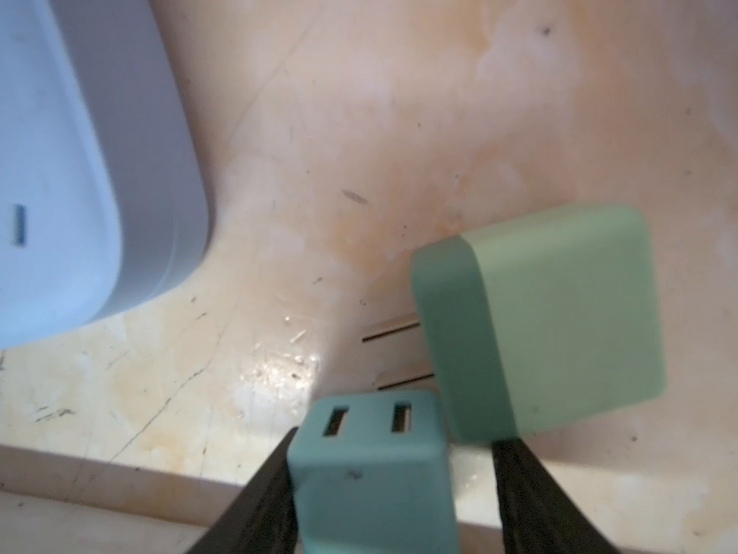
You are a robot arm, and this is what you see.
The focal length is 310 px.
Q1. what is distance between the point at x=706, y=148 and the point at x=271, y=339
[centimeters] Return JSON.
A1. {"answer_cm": 12.2}

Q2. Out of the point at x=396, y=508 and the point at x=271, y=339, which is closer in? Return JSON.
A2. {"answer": "point at x=396, y=508"}

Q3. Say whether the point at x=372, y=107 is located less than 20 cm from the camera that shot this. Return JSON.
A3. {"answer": true}

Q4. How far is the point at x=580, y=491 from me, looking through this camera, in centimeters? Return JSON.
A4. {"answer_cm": 9.3}

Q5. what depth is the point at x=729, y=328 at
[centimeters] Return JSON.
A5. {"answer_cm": 7.4}

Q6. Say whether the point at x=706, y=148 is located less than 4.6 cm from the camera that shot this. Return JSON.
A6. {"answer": false}

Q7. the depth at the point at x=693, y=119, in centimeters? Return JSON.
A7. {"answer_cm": 6.5}

